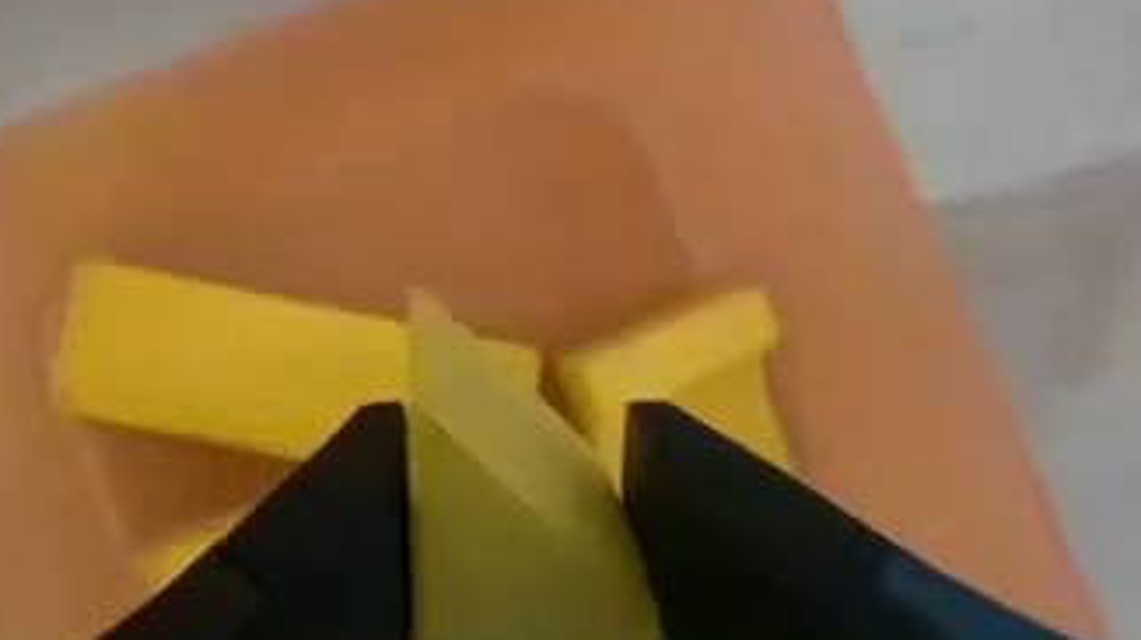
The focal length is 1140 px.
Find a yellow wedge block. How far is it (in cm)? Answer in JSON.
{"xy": [211, 361], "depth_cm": 17.3}
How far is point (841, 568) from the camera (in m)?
0.071
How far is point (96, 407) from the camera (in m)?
0.175
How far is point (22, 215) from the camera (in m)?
0.195
